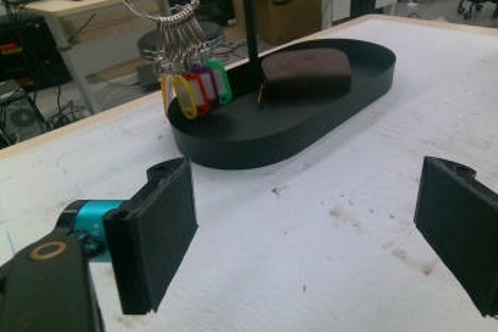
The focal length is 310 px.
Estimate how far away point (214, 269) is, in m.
0.197
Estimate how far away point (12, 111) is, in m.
1.287
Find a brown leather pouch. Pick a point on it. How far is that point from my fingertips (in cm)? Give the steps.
Where the fingertips would meet: at (305, 193), depth ≈ 11.4 cm
Brown leather pouch: at (306, 72), depth ≈ 36.3 cm
Forward = object depth − fingertip depth = 36.3 − 11.4 = 24.9 cm
Right of the fingertips ≈ 2.3 cm
Down from the fingertips ≈ -12.4 cm
Straight-line distance = √(forward² + right² + down²) = √(24.9² + 2.3² + (-12.4)²) = 27.9 cm
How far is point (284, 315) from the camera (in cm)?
17.0
